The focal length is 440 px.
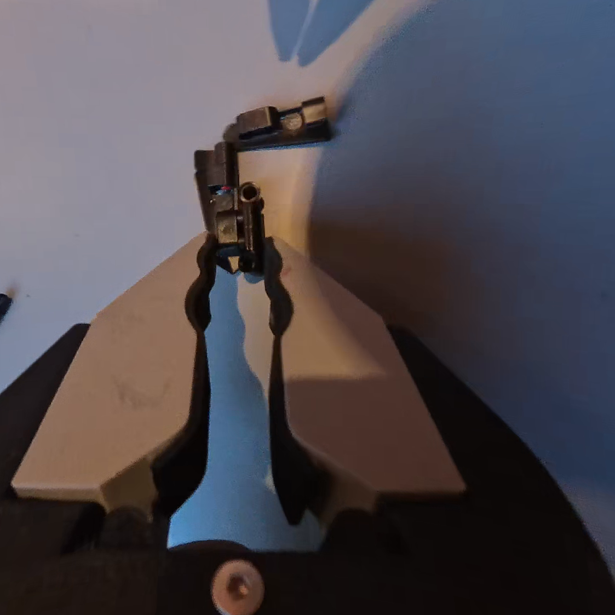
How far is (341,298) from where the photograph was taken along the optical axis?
0.345 ft

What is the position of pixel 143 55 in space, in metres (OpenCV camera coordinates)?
(-0.067, -0.102, 0.163)

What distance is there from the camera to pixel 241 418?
0.152 metres

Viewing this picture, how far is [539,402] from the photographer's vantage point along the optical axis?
143 mm

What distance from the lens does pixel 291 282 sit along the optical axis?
4.25 inches

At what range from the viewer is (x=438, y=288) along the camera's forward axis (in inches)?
5.82

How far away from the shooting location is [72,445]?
6.6cm

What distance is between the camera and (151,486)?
67mm

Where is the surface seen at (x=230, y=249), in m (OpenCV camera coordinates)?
(-0.027, -0.020, 0.145)

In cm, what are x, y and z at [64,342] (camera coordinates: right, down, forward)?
(-5.0, 0.7, 8.4)

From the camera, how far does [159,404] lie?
0.245 feet

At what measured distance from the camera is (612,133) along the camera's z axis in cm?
14.5
